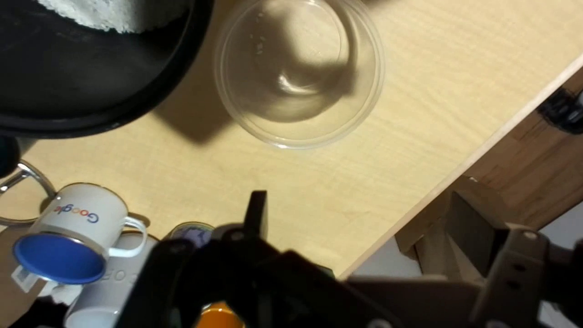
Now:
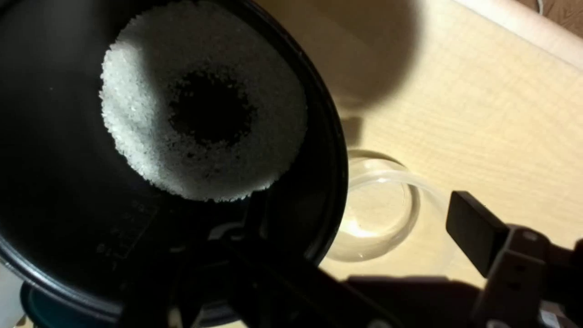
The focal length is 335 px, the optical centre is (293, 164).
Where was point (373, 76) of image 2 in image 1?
out of view
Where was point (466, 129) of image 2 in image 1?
out of view
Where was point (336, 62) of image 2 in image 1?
out of view
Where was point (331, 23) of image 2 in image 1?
out of view
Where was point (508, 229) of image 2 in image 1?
on the gripper
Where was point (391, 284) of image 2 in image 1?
on the gripper
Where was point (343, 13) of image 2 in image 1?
out of view
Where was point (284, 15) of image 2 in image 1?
out of view
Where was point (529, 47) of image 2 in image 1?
out of view
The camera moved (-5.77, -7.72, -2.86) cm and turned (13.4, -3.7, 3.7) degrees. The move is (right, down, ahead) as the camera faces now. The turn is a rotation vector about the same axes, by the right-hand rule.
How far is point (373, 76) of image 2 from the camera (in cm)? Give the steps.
In image 1: out of view, so can't triangulate
Depth: about 31.7 cm
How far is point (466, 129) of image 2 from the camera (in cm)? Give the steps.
In image 1: out of view, so can't triangulate
Depth: about 34.0 cm
